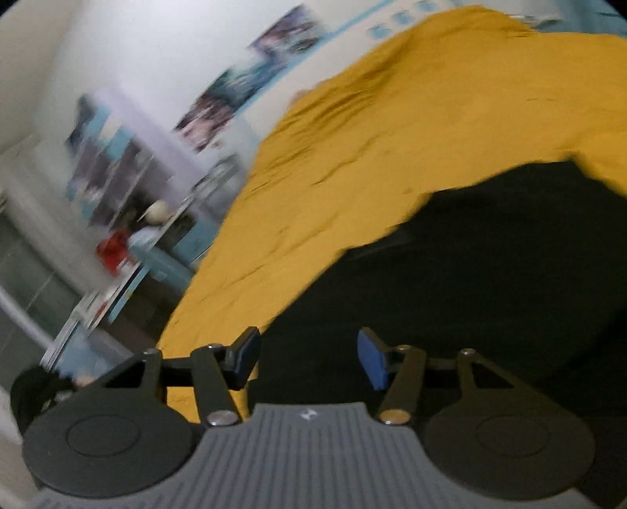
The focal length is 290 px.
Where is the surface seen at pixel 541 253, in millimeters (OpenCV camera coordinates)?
(217, -9, 217)

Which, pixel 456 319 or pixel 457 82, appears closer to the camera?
pixel 456 319

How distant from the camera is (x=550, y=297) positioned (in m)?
0.184

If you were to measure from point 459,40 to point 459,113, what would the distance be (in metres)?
0.820

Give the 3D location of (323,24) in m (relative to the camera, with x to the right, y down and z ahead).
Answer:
(0.065, -1.437, 1.339)

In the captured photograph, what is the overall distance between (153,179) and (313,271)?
215.3cm

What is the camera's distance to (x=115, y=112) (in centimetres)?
158.4

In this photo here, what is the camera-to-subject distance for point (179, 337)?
2.316ft

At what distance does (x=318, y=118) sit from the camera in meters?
1.323

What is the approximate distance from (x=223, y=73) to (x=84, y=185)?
1674 mm

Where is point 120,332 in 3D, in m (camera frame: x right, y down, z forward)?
(-1.639, 0.588, 2.074)

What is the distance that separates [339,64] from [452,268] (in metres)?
1.685

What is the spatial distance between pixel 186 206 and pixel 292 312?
1.680 meters

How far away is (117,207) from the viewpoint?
2290 millimetres

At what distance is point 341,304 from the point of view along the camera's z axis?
384 mm

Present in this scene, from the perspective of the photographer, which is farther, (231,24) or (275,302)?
(231,24)

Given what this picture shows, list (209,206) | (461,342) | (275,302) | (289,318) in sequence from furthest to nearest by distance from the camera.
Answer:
1. (209,206)
2. (275,302)
3. (289,318)
4. (461,342)

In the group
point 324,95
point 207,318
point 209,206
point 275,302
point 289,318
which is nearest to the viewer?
point 289,318

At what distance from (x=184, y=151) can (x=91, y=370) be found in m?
2.051

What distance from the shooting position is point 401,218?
0.444m

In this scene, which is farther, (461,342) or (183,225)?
(183,225)

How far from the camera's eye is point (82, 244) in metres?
2.231

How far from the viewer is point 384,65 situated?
117.1cm
